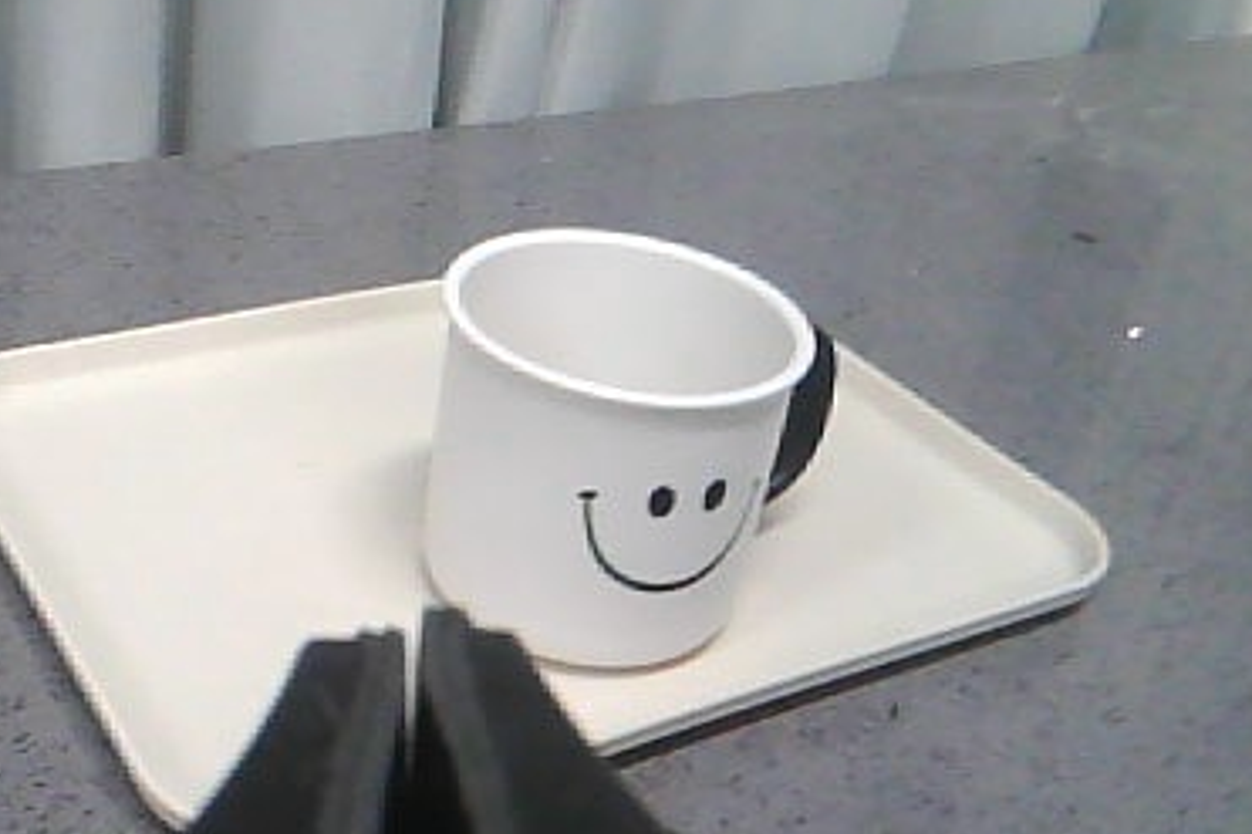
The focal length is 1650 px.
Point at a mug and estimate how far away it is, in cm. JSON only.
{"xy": [615, 444], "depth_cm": 38.1}
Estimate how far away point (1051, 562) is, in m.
0.490
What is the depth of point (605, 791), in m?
0.093
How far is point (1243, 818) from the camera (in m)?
0.406
